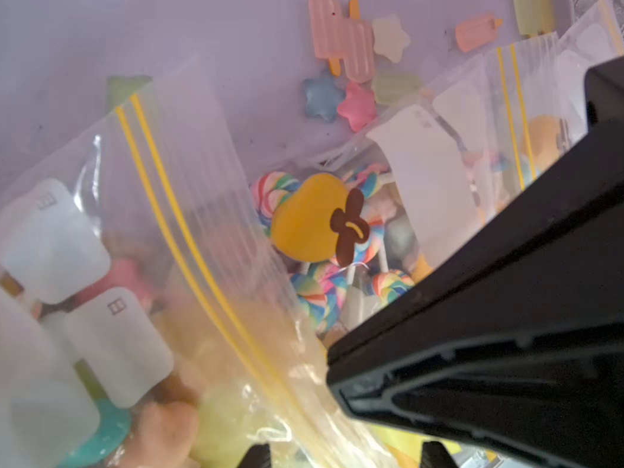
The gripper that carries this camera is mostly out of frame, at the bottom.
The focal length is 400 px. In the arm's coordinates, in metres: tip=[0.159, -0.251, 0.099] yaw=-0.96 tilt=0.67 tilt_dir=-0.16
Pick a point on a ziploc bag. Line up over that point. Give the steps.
Ziploc bag: at (22, 430)
Where the gripper would land: (253, 361)
Offset right in the picture ≈ -0.068 m
Offset up in the picture ≈ 0.008 m (measured in the arm's xy plane; from this camera angle, the point appears below the landing spot)
Picture right, in the arm's axes = (cos(yaw), sin(yaw)) = (cos(-0.96), sin(-0.96)) = (0.574, -0.819)
Picture up, in the arm's axes = (-sin(yaw), cos(yaw)) = (0.819, 0.574)
Move = offset right × picture right + offset up × picture up = -0.068 × (0.574, -0.819) + 0.008 × (0.819, 0.574) = (-0.032, 0.060) m
New position = tip + move = (0.159, -0.251) + (-0.032, 0.060) = (0.127, -0.191) m
Length of the move = √((-0.032)² + 0.060²) = 0.068 m
Lined up to begin with (within 0.02 m)? 0.068 ≥ 0.02, so no
